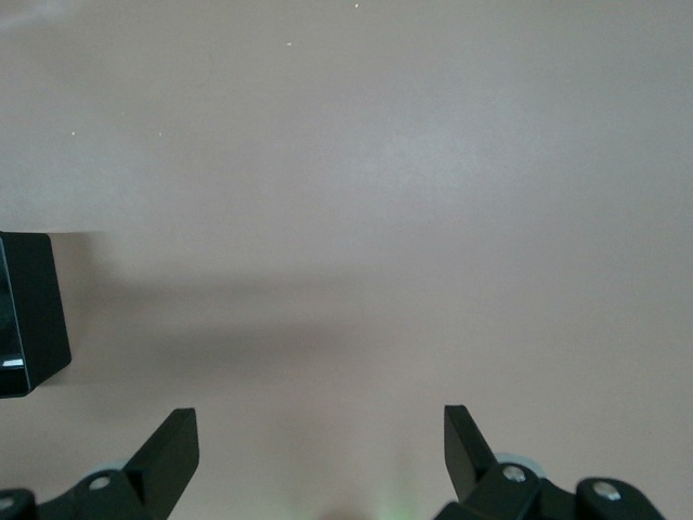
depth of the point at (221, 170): 65.3cm
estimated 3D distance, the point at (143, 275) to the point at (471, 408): 57.9cm
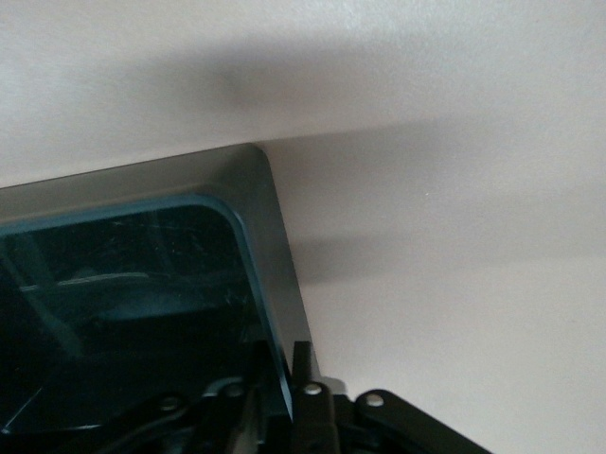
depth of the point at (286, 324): 15.7cm
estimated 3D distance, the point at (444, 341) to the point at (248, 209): 20.1cm
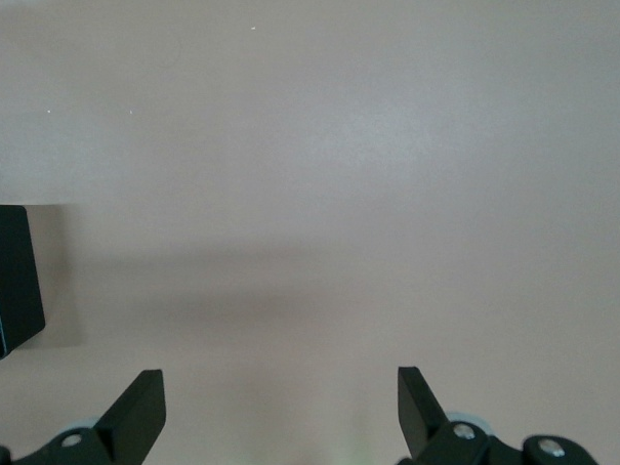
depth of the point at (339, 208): 65.7cm
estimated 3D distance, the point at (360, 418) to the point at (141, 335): 41.4cm
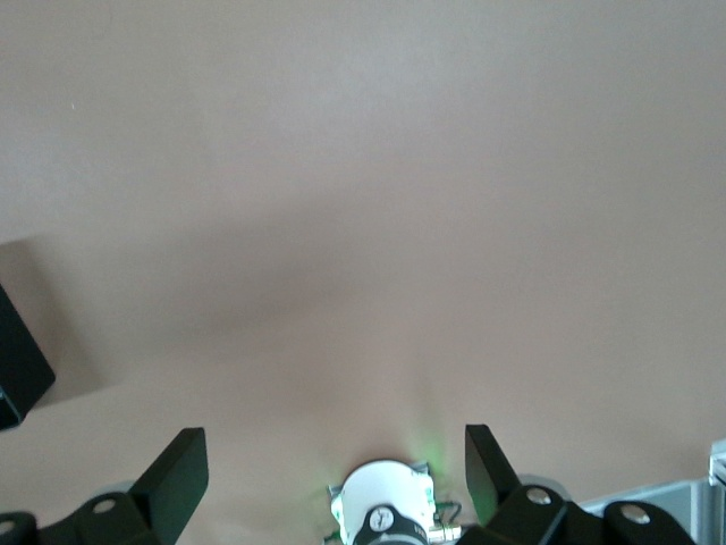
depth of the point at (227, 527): 79.6cm
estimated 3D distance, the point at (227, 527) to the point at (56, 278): 52.4cm
